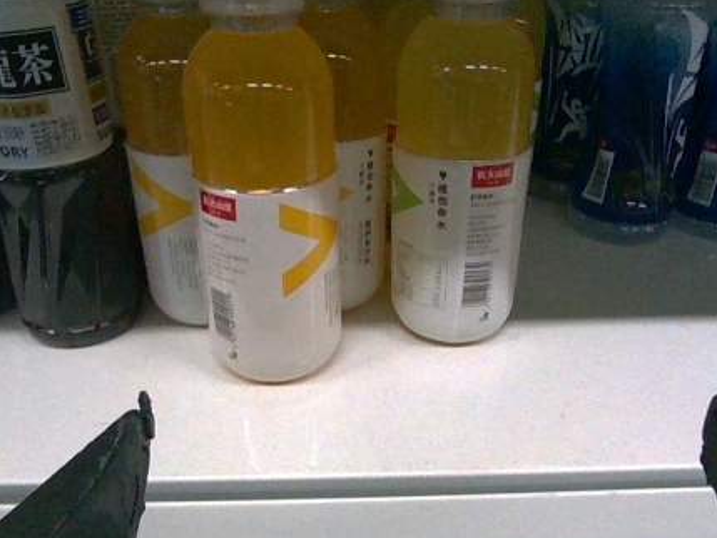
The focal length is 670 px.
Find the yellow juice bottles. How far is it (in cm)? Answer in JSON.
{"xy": [263, 176], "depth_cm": 26.8}
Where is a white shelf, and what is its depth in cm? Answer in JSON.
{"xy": [597, 386], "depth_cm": 31.9}
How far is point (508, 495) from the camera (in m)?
0.277
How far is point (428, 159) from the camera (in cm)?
30.3
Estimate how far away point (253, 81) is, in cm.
25.8
